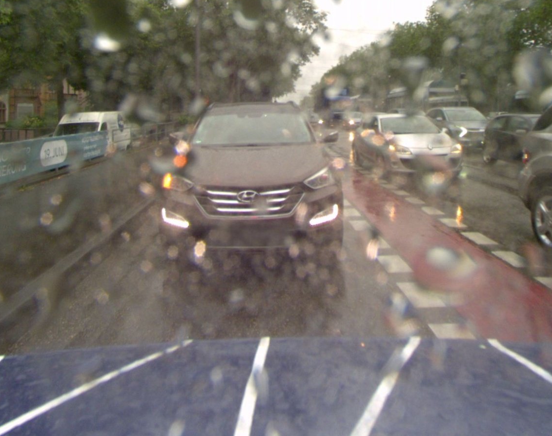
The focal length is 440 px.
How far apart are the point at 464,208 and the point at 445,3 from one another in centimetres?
6237

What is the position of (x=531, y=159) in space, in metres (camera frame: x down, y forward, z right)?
(-0.64, 4.91, 2.79)

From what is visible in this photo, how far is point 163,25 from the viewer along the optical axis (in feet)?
102

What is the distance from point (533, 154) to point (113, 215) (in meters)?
5.73

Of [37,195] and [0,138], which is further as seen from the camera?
[0,138]

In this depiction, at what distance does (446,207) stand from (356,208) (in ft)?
5.14

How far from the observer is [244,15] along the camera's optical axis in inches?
1222

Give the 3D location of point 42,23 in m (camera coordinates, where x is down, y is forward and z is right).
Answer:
(-8.65, 18.48, -10.61)

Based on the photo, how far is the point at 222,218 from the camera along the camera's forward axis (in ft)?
13.6

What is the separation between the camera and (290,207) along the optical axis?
4100mm

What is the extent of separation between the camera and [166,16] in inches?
1315

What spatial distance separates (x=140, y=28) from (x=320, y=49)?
21.9m

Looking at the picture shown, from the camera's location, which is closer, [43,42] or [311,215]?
[311,215]

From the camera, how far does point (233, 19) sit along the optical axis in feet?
101

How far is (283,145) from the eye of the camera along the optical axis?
18.7 feet

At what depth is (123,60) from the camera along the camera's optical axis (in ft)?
106

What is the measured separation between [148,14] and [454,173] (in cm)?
2808

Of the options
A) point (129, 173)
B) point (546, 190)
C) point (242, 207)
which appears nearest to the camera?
point (242, 207)

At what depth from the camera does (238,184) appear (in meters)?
4.20

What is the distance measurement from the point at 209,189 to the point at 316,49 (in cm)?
4569

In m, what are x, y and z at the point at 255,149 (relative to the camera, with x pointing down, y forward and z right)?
(-1.10, 7.16, -0.34)

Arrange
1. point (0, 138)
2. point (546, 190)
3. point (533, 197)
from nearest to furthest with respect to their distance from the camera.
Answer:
point (546, 190) < point (533, 197) < point (0, 138)
